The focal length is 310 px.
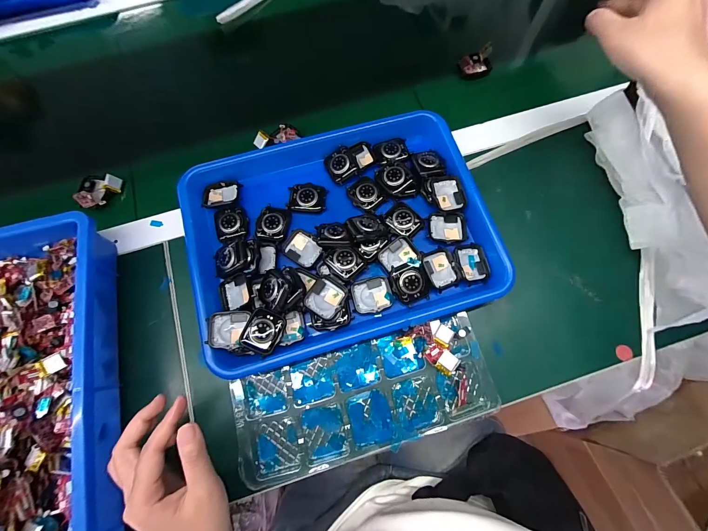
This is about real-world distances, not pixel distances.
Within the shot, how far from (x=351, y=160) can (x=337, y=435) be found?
302 mm

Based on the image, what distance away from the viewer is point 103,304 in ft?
1.07

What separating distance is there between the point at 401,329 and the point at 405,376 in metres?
0.05

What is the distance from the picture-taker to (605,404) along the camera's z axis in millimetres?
645

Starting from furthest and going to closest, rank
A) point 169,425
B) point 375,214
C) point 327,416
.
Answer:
point 375,214, point 327,416, point 169,425

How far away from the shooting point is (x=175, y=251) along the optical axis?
386 millimetres

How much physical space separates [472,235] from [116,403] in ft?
1.37

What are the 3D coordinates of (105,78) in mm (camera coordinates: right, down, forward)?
(-701, -528, 878)

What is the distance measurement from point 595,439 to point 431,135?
0.70m

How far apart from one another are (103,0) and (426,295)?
2.370 feet

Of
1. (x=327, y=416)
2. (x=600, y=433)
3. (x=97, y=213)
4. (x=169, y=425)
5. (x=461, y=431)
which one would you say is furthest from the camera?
(x=600, y=433)

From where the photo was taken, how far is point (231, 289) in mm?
340

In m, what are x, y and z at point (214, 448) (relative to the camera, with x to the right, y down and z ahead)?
(-0.147, 0.193, 0.329)

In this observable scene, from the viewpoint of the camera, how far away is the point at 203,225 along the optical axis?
350mm

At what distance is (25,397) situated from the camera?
285mm

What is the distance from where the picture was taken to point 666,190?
332mm

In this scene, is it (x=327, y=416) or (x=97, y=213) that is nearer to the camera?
(x=327, y=416)

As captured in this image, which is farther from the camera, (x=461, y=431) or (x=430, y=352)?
(x=461, y=431)

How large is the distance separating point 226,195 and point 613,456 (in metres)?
0.82

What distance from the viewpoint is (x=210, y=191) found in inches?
14.52

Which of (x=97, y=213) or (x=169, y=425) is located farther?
(x=97, y=213)

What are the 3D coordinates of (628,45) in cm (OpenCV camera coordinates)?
(23.9, -19.2, 27.1)

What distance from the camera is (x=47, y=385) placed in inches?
11.96
